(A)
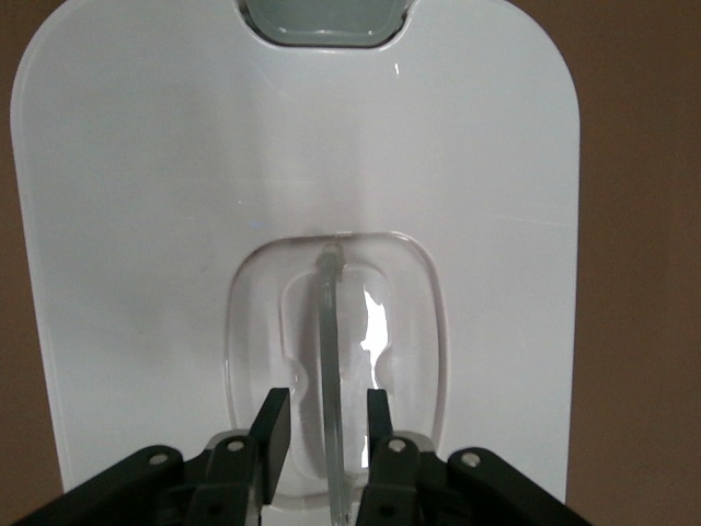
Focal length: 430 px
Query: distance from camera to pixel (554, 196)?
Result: 192 millimeters
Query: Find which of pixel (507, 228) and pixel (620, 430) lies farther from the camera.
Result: pixel (620, 430)
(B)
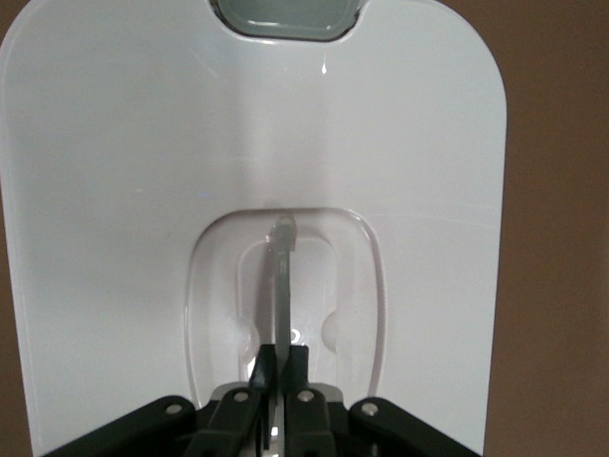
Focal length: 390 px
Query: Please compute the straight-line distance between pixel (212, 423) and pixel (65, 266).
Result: 109 millimeters
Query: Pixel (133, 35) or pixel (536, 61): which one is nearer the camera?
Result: pixel (133, 35)
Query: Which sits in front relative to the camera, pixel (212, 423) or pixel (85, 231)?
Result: pixel (212, 423)
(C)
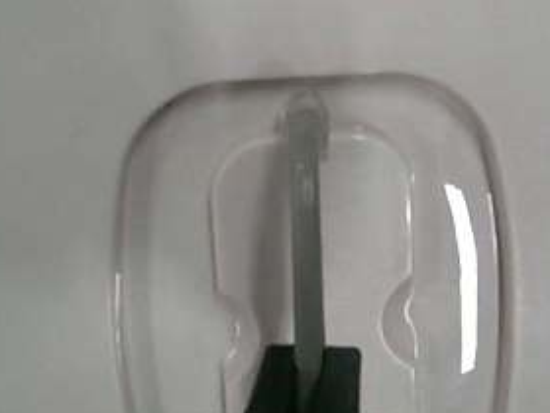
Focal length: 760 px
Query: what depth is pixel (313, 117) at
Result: 200 millimeters
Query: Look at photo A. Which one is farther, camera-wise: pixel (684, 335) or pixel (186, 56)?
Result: pixel (684, 335)
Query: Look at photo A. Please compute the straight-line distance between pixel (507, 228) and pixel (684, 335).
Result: 341 millimeters
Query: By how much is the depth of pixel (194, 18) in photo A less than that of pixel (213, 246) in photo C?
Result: 56 millimeters
